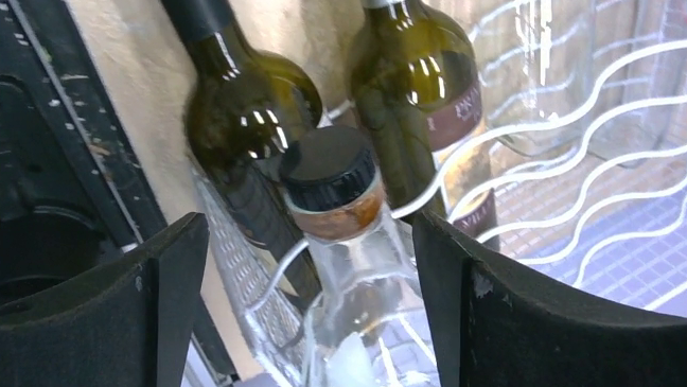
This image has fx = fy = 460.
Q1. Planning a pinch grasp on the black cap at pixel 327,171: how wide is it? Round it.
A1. 3 cm.

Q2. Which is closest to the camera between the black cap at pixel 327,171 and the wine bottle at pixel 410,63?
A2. The black cap.

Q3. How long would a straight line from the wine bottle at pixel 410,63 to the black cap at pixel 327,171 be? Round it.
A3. 13 cm.

